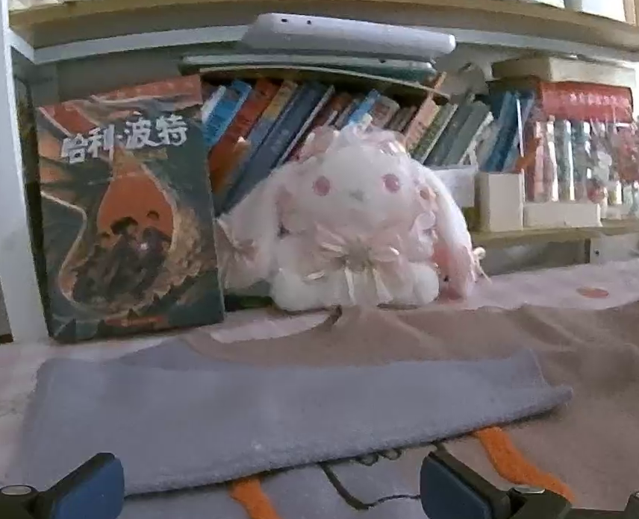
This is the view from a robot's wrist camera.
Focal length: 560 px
<question>Ranking the spot at (191, 36) and the spot at (48, 168) by distance from the camera, which comes out farther?</question>
<answer>the spot at (191, 36)</answer>
<question>Estimate depth: the spot at (219, 236). [centimeters]</question>
<answer>roughly 53.9 cm</answer>
<question>What's the range from the camera to the spot at (66, 348) in centimeters?</question>
<answer>roughly 46.4 cm</answer>
<question>is the spot at (319, 285) further away than 34 cm from cam</question>
<answer>yes</answer>
<question>distance from camera to the spot at (85, 241) in centimeters?</question>
<answer>roughly 48.3 cm</answer>
<question>How far back from the lens is the spot at (82, 124) in centimeters?</question>
<answer>roughly 48.9 cm</answer>
